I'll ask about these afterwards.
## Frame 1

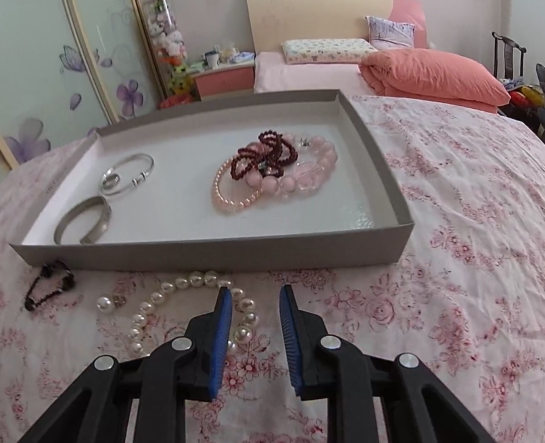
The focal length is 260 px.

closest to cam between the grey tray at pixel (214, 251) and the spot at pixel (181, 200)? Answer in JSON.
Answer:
{"value": "grey tray at pixel (214, 251)"}
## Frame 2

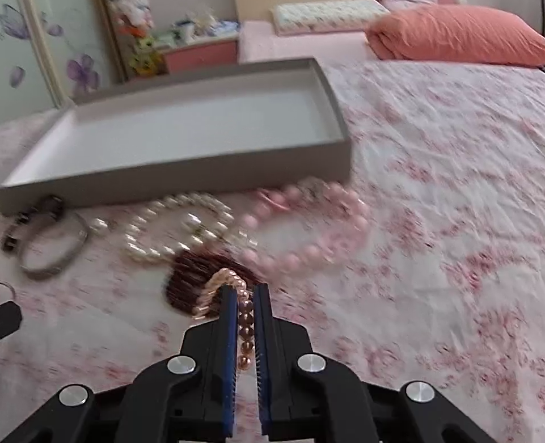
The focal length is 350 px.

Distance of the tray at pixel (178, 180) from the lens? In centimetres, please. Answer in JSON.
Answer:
{"value_cm": 24.4}
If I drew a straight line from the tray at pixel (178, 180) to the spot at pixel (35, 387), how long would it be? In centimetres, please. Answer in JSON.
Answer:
{"value_cm": 17.0}
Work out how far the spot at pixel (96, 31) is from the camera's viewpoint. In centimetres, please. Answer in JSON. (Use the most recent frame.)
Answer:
{"value_cm": 177.6}
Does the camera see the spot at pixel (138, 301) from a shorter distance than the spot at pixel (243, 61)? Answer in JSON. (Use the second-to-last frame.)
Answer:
{"value": true}
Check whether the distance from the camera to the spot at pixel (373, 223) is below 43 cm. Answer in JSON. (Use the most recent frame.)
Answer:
{"value": true}
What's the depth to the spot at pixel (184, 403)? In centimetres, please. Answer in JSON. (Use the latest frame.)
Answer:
{"value_cm": 6.4}
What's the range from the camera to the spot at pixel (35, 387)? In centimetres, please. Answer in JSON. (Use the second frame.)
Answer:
{"value_cm": 14.6}
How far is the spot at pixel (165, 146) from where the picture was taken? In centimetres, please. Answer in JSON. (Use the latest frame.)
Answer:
{"value_cm": 32.0}
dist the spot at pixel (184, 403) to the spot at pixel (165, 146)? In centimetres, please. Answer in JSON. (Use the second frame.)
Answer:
{"value_cm": 29.1}
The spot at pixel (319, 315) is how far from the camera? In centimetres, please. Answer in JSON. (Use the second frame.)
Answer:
{"value_cm": 17.4}
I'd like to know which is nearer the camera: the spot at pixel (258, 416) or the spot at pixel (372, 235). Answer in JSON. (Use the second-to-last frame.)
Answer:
{"value": "spot at pixel (258, 416)"}
